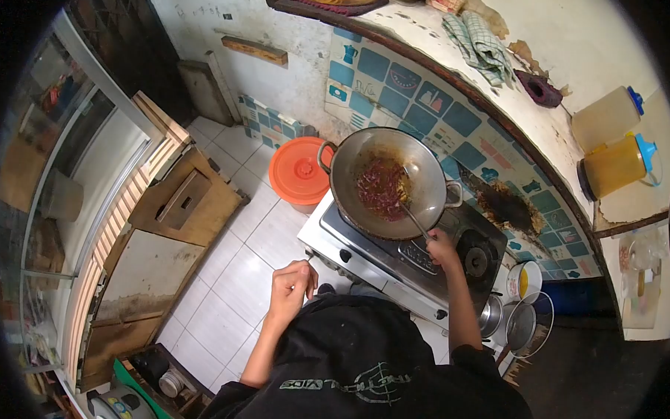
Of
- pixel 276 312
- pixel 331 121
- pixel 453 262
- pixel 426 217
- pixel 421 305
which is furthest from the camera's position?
pixel 331 121

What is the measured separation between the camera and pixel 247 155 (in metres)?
1.640

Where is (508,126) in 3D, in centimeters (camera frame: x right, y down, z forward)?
(23.5, -11.8, 23.0)

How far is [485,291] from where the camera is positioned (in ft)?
2.355

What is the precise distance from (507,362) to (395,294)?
5.705 ft

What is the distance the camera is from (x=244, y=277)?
1391 millimetres

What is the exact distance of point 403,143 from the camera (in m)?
0.756

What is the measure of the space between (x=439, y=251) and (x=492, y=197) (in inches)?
20.70

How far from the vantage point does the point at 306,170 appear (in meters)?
1.185

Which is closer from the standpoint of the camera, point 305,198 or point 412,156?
point 412,156

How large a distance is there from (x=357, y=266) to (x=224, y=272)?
101.9cm

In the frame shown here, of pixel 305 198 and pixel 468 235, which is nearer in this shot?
pixel 468 235

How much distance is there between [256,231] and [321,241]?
0.765 meters

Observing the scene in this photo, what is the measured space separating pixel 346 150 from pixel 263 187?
1012 mm

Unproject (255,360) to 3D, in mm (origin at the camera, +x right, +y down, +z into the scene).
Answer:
(-147, 271, 329)

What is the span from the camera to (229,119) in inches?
65.06

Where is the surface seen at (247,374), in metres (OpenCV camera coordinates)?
(-0.165, 0.302, 0.319)

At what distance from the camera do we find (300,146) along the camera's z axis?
1222 mm

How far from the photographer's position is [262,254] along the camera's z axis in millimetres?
1445

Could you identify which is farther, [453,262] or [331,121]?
[331,121]

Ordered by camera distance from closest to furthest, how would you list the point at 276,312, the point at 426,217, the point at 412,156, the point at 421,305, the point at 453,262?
the point at 276,312
the point at 453,262
the point at 426,217
the point at 412,156
the point at 421,305

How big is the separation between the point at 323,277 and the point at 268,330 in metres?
1.079

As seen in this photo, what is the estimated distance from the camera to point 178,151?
649 millimetres
